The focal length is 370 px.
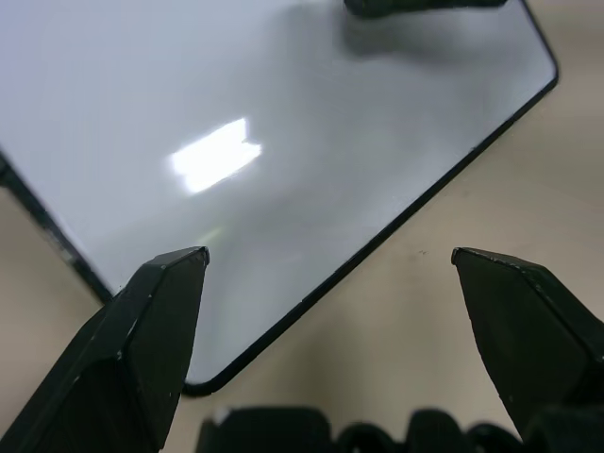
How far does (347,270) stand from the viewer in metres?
0.16

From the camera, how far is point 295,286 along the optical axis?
0.15m

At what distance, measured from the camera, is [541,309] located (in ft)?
0.23

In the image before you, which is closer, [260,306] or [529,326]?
[529,326]

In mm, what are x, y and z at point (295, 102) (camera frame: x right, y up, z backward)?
(-2, 53, -156)

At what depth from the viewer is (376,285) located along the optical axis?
157 millimetres

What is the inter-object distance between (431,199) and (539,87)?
4.53 inches

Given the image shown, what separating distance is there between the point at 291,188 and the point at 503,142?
13.0 centimetres

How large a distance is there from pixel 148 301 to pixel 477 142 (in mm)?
187

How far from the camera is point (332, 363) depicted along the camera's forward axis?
14.0 cm

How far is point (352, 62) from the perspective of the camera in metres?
0.17

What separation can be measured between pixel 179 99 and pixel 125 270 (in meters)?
0.07

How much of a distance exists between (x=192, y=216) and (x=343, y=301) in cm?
6.9

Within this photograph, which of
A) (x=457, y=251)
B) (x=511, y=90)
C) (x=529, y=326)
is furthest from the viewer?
(x=511, y=90)

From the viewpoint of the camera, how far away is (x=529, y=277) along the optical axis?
7.3 cm

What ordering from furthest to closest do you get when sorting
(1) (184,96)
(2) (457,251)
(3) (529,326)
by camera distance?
(1) (184,96), (2) (457,251), (3) (529,326)

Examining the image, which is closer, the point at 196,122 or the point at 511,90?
the point at 196,122

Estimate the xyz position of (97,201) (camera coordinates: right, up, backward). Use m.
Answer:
(-0.068, 0.009, -0.124)

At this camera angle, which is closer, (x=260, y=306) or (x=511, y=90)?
(x=260, y=306)

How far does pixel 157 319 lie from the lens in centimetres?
6.9

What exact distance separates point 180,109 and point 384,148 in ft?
0.30

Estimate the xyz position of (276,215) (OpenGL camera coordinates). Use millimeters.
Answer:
(-10, 5, -148)

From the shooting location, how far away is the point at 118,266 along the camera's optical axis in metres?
0.12
